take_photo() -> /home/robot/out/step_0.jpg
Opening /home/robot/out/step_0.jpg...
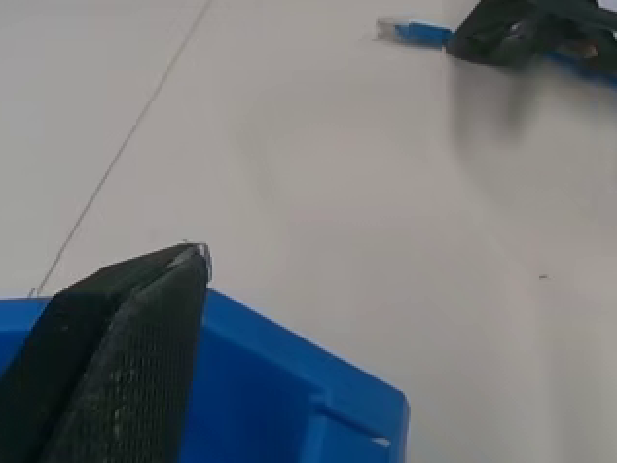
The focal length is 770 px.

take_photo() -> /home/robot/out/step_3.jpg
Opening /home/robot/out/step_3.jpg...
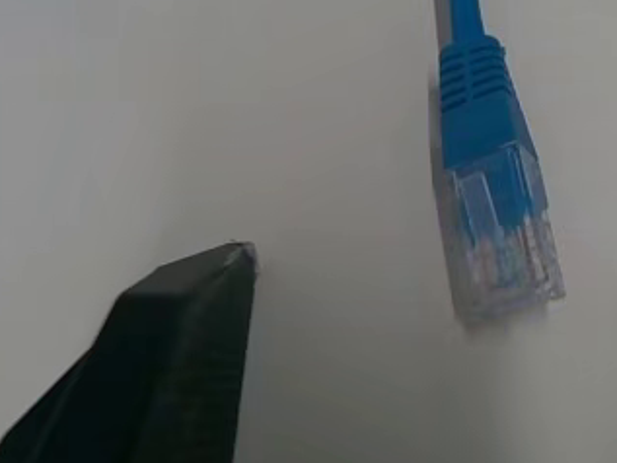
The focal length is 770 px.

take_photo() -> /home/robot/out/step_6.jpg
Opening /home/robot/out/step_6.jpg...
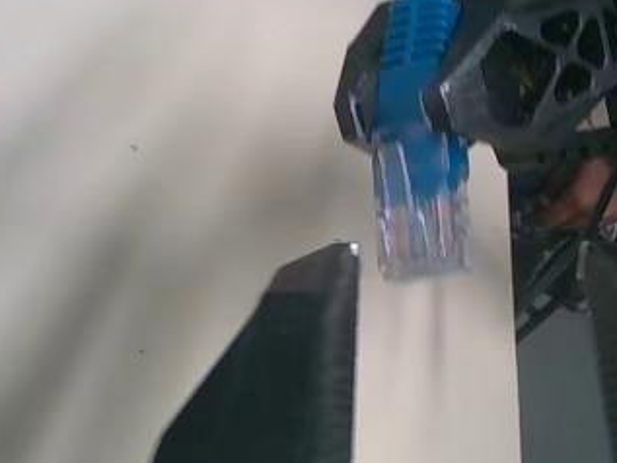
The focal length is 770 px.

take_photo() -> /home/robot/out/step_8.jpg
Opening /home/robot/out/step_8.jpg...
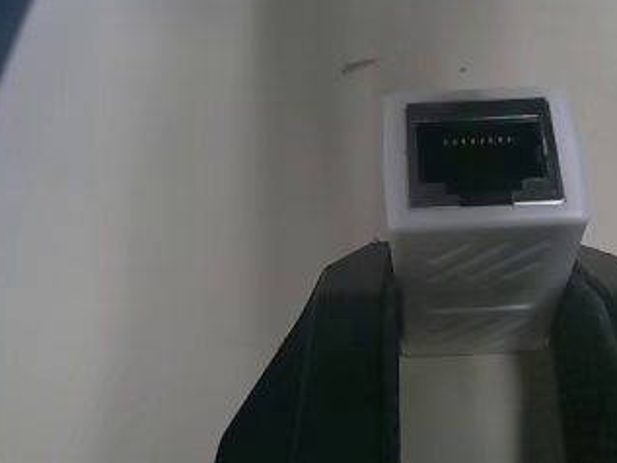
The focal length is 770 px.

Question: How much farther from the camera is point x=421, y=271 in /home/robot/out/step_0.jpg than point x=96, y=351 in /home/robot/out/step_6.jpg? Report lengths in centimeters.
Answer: 5.4 centimetres.

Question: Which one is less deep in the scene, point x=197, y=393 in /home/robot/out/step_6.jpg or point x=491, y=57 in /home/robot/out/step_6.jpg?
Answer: Point x=197, y=393 in /home/robot/out/step_6.jpg.

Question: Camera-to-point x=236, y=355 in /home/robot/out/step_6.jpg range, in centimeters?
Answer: Approximately 7.6 centimetres.

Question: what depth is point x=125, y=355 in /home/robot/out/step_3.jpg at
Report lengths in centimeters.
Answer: Approximately 7.1 centimetres.

